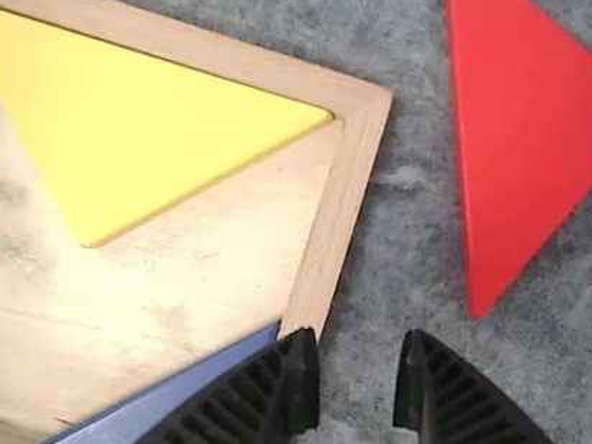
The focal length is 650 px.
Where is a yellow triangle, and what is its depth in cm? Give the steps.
Pixel: (128, 132)
Opposite edges: (80, 242), (139, 54)
Span in pixels = √((139 - 80)² + (242 - 54)²) = 197 px
Real span ≈ 4.9 cm
Depth = focal length · real span / span in pixels = 650 · 4.9 / 197 = 16.2 cm
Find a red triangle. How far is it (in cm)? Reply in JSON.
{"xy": [546, 118], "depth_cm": 16.2}
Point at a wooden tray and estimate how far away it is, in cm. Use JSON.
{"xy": [29, 328], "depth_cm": 16.8}
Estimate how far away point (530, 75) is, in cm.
16.2
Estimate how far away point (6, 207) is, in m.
0.17
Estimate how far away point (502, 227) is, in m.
0.16
